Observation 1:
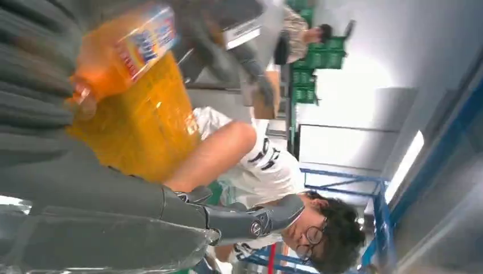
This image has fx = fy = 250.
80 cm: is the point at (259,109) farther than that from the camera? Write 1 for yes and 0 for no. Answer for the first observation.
1
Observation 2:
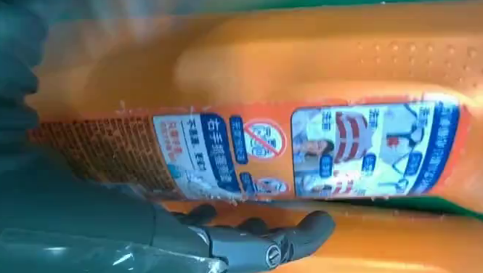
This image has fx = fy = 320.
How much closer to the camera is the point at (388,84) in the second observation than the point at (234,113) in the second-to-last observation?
126 cm.
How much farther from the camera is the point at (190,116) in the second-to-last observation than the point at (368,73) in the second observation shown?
57 cm.
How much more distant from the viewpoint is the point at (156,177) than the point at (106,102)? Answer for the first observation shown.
Approx. 15 cm.
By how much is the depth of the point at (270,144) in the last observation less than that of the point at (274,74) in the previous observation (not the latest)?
141 cm.
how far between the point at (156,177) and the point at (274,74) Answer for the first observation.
Approx. 115 cm.
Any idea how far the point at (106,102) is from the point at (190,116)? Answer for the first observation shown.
Approx. 28 cm.
